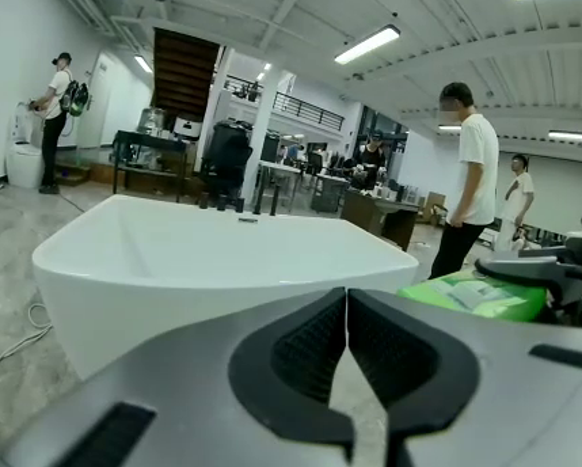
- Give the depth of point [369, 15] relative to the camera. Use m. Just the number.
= 1.45
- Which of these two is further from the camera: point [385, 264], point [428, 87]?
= point [428, 87]
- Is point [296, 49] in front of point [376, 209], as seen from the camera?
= no
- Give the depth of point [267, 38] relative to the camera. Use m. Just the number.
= 2.37
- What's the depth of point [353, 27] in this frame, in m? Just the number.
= 1.78
